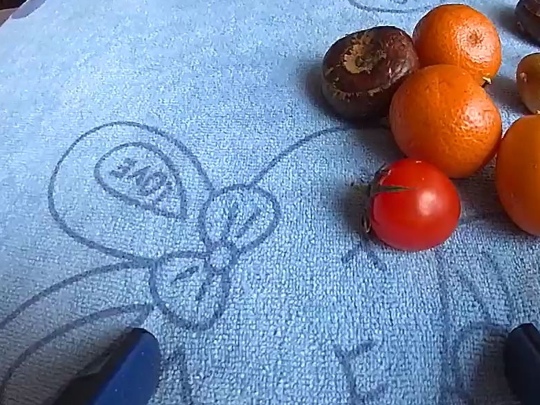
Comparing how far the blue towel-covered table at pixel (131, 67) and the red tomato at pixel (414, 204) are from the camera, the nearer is the red tomato.
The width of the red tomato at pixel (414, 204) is 2.8 cm.
